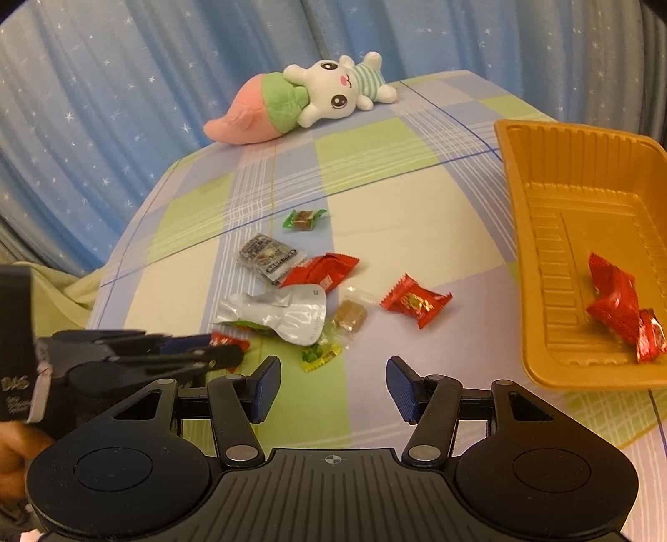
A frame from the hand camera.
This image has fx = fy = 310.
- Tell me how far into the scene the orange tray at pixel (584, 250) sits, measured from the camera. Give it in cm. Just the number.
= 20.7
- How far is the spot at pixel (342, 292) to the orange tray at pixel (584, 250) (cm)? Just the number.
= 22.4
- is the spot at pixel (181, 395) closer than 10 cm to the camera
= Yes
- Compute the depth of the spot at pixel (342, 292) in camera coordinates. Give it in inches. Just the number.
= 10.6
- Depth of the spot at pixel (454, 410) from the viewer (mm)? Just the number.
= 74
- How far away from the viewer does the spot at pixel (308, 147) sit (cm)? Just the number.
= 47.2
